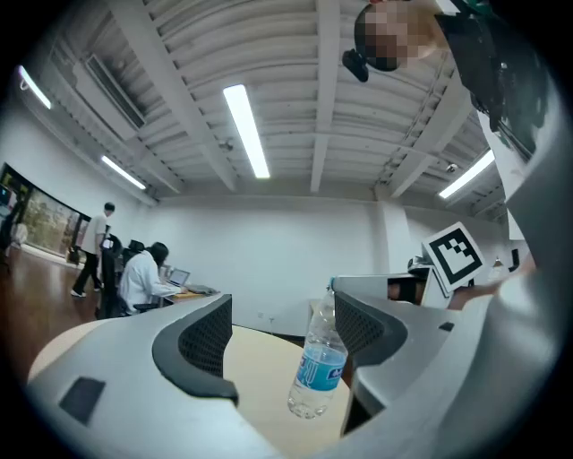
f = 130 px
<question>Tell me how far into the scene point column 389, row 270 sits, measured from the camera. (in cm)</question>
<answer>195.2 centimeters</answer>
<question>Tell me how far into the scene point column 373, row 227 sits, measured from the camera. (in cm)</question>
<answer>246.9 centimeters</answer>
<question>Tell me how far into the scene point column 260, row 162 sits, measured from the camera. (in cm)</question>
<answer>161.9 centimeters</answer>
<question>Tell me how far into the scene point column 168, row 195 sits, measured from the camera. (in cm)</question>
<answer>318.8 centimeters</answer>
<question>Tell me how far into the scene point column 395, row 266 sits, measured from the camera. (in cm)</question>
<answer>195.8 centimeters</answer>
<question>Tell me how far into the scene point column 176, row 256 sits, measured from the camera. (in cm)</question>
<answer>263.6 centimeters</answer>
